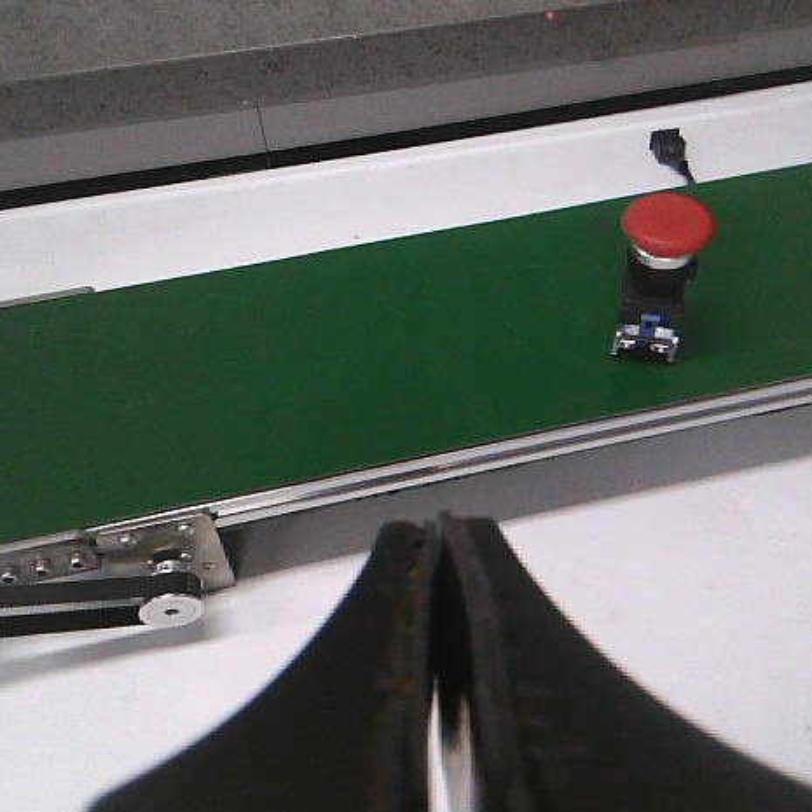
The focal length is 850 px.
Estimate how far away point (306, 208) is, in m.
0.608
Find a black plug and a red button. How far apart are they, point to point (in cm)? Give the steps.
Black plug: pixel (667, 144), depth ≈ 62.2 cm
Red button: pixel (667, 226), depth ≈ 37.4 cm
Gap across the image ≈ 12.3 cm
Depth gap = 62.2 - 37.4 = 24.8 cm
Straight-line distance = sqrt(gap across the image^2 + depth gap^2) = sqrt(12.3^2 + 24.8^2) = 27.7 cm
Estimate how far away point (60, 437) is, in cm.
40.1
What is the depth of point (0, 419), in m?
0.409
